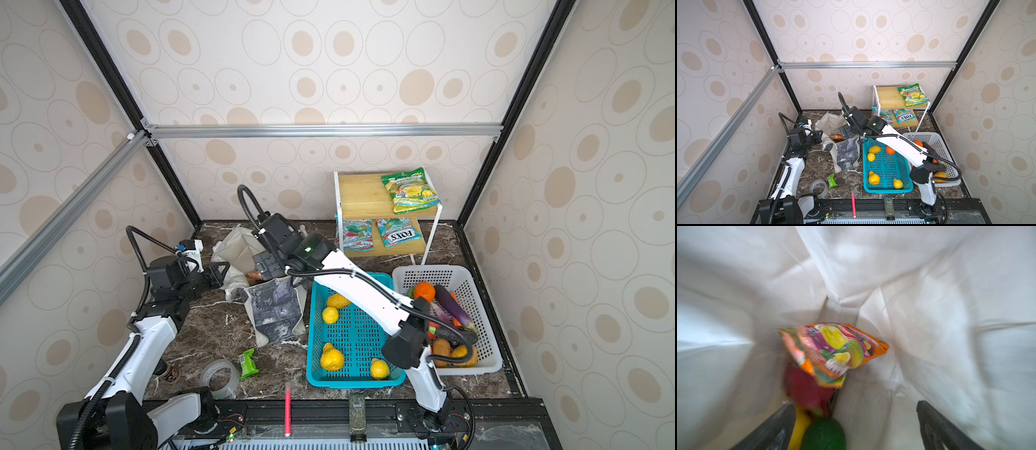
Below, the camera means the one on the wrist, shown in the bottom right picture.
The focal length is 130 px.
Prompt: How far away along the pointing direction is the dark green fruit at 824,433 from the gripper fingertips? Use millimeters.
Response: 43 mm

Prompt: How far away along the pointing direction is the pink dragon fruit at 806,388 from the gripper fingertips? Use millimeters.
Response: 73 mm

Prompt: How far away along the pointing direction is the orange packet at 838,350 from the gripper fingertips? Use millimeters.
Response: 79 mm

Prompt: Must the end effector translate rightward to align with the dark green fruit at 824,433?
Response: No

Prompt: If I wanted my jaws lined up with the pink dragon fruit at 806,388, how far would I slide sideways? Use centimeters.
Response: Left 7.1 cm

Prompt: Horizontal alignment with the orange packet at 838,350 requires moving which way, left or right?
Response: Left

